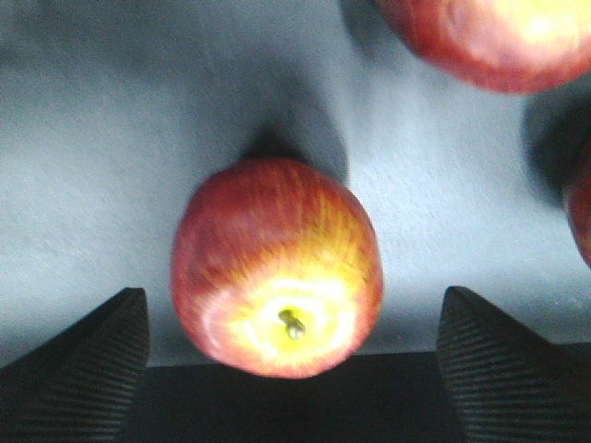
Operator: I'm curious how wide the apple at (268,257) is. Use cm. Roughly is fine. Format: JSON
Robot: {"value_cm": 7}
